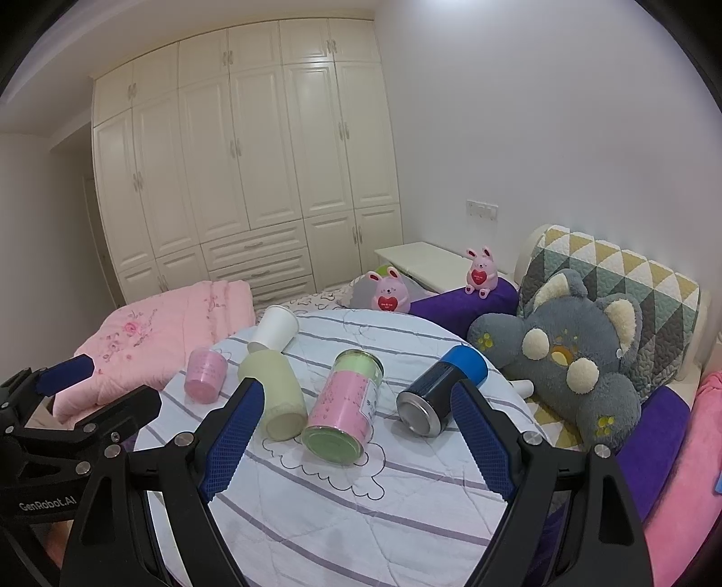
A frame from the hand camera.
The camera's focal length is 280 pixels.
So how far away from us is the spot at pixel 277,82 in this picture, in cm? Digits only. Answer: 146.0
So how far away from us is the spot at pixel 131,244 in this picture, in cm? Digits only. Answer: 156.5
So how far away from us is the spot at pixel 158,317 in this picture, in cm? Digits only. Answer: 109.1
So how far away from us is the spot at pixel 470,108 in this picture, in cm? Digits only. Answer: 107.4
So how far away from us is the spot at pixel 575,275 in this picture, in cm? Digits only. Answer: 64.0
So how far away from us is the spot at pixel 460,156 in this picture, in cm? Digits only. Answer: 130.8
